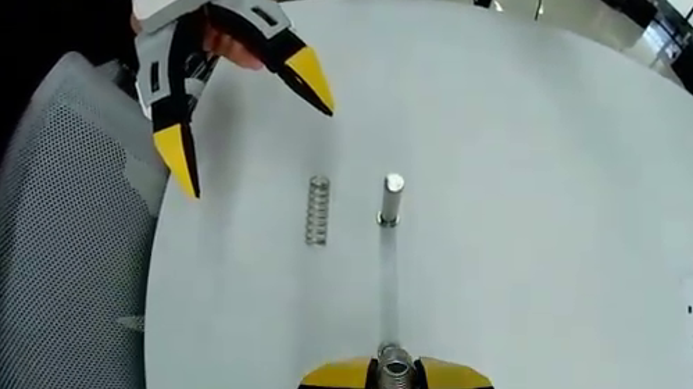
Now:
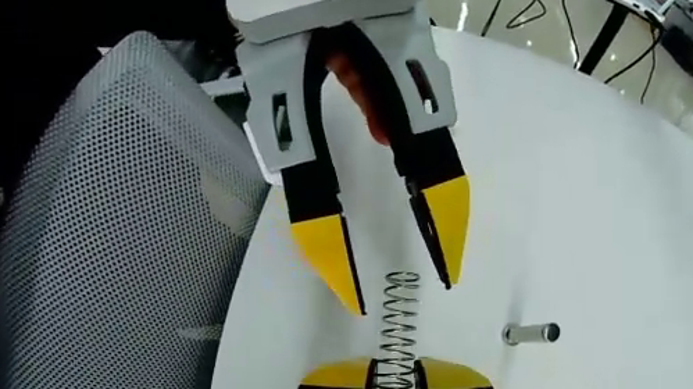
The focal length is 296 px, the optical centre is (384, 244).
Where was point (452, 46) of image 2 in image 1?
[324, 10]
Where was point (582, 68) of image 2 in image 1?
[478, 4]
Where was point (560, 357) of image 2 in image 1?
[452, 229]
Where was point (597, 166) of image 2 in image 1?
[471, 67]
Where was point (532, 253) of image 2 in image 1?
[400, 143]
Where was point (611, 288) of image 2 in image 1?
[503, 163]
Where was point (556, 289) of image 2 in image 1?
[432, 169]
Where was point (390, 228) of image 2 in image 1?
[267, 152]
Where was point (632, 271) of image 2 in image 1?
[528, 147]
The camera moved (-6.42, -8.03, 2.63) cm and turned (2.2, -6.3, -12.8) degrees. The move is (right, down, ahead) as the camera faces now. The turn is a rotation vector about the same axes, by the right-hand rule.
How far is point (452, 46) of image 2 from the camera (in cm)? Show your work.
Match in image 1: (324, 10)
Lens distortion: too large to triangulate
Depth ≈ 32.2 cm
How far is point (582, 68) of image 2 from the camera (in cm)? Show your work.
Match in image 1: (478, 4)
Lens distortion: too large to triangulate
Depth ≈ 51.4 cm
